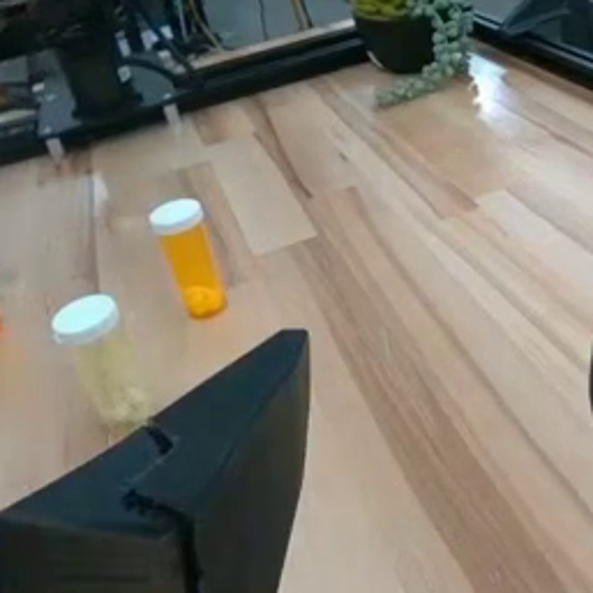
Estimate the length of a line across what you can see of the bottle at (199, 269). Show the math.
True span ~ 6.4 cm
Edge pixels: (170, 201), (216, 309)
Span in the image = sqrt((216 - 170)**2 + (309 - 201)**2) = 117 px
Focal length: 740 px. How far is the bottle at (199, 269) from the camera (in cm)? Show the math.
Distance = focal length * true span / span in the image = 740 * 6.4 / 117 = 40.5 cm
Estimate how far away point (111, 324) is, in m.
0.307
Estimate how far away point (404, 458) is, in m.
0.290
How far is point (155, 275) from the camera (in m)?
0.452
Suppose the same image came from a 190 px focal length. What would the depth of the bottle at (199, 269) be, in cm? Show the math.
Distance = focal length * true span / span in the image = 190 * 6.4 / 117 = 10.4 cm
